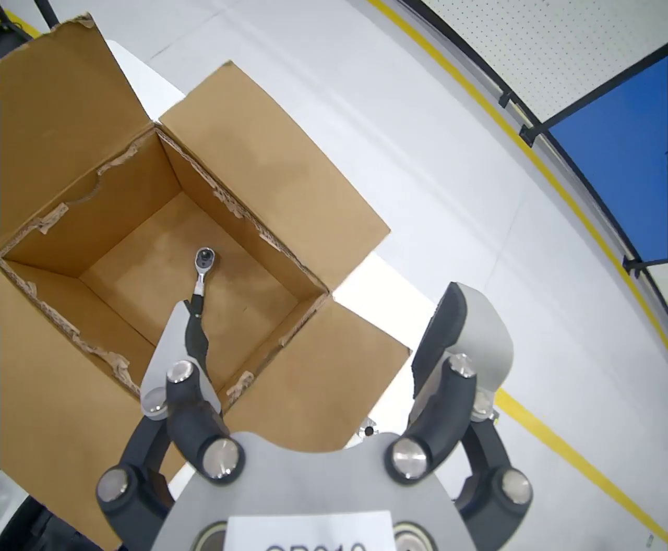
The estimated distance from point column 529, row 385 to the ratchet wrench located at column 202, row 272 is 1.8 m.
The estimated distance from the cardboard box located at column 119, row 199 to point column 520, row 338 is 1.8 m.
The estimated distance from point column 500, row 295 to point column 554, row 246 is 0.7 m.
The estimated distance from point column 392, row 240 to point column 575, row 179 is 1.7 m.
